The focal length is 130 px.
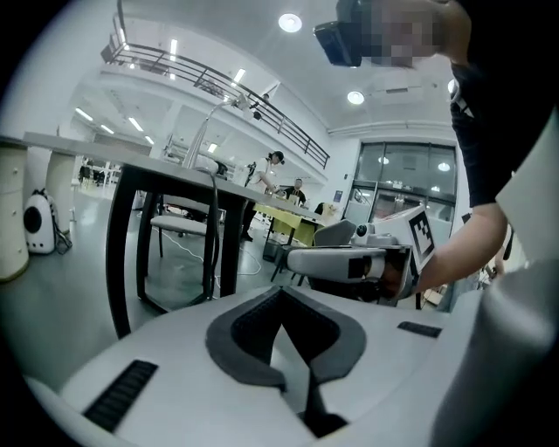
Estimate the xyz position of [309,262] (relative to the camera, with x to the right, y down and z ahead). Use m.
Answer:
(0.028, 0.036, 0.118)

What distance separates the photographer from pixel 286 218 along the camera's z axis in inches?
64.01

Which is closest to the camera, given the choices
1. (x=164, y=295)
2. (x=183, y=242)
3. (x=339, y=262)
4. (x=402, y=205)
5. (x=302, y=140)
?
(x=339, y=262)

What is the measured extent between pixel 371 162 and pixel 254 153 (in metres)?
4.233

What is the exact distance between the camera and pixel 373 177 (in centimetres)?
397.2

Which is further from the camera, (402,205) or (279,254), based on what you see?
(402,205)

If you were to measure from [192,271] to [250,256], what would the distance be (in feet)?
2.866

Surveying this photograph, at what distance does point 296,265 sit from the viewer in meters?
0.120

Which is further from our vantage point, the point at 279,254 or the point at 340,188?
the point at 340,188

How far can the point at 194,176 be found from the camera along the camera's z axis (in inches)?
6.37

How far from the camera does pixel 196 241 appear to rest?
166.3 centimetres

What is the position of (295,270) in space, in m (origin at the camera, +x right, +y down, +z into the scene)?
(0.015, 0.044, 0.120)

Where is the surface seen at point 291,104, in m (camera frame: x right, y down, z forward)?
(0.409, -4.009, 3.563)

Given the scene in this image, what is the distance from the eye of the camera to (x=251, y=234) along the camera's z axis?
9.891 feet

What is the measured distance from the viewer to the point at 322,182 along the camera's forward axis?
505.6cm

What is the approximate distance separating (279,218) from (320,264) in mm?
1590

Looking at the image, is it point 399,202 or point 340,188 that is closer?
point 399,202

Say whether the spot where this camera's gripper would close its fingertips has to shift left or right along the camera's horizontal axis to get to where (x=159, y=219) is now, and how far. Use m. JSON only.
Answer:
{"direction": "left", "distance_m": 0.848}

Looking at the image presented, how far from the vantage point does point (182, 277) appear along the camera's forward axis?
88.7 cm

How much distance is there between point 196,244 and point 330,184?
16.277 feet

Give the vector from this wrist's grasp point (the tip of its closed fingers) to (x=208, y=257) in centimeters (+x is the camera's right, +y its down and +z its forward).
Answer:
(-42.2, 15.1, 59.9)

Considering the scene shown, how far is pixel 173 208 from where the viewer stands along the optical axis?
9.084 ft

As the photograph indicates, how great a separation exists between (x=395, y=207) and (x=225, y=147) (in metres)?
5.973

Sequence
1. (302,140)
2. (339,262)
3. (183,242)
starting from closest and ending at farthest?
1. (339,262)
2. (183,242)
3. (302,140)

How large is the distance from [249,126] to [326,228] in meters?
3.309

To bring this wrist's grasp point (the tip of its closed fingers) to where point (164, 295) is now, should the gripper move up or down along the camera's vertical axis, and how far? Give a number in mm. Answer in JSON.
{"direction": "down", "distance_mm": 419}

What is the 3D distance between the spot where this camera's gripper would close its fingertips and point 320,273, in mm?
32
